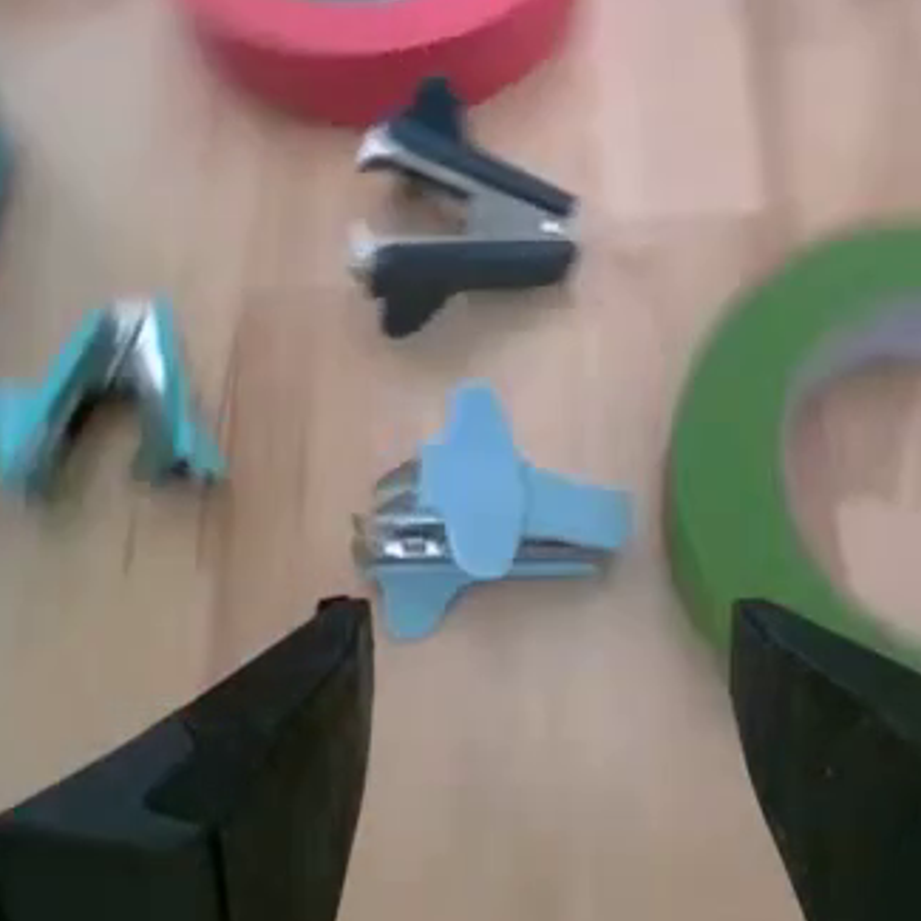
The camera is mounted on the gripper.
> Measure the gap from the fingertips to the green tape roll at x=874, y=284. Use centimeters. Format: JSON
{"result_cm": 12.9}
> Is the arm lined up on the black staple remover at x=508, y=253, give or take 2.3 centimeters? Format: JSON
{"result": false}
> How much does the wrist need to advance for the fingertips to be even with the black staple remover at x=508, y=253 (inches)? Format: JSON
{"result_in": 4.9}
